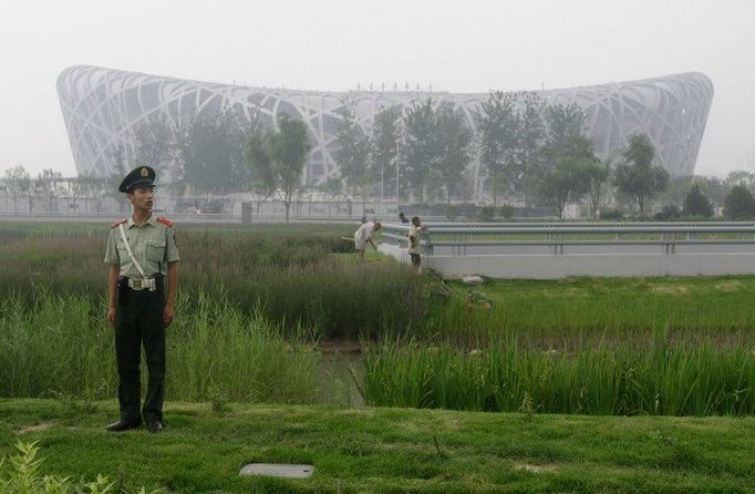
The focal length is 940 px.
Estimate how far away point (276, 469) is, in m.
4.652
